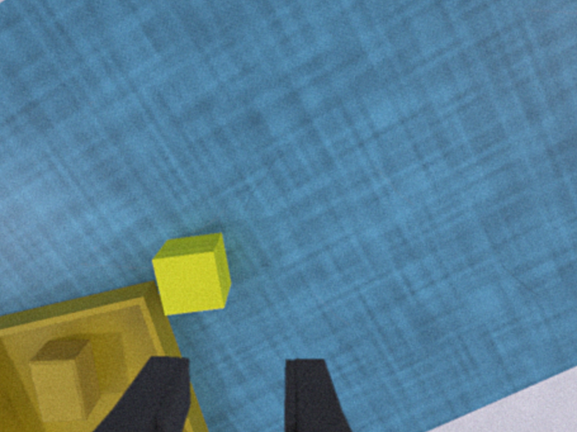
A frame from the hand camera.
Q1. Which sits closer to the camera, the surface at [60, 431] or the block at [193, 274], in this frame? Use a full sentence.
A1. Out of the surface at [60, 431] and the block at [193, 274], closest to the camera is the block at [193, 274].

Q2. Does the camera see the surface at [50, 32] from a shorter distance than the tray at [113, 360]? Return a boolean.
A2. True

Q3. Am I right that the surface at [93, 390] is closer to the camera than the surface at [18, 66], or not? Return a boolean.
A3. False

